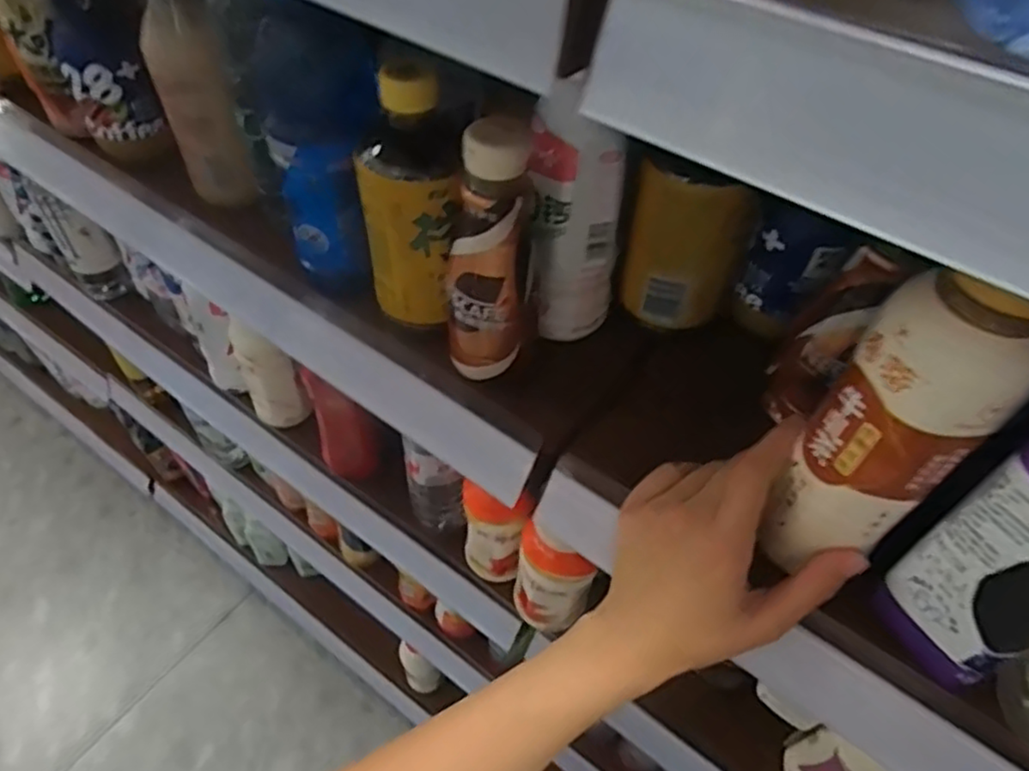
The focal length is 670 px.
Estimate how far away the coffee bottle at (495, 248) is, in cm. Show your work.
Edges: (498, 115), (482, 381)
Physical size ≈ 14.9 cm
Size in pixels = √((498 − 482)² + (381 − 115)²) = 266 px
Distance from the camera = focal length × physical size ÷ size in pixels = 670 × 14.9 ÷ 266 = 37.5 cm
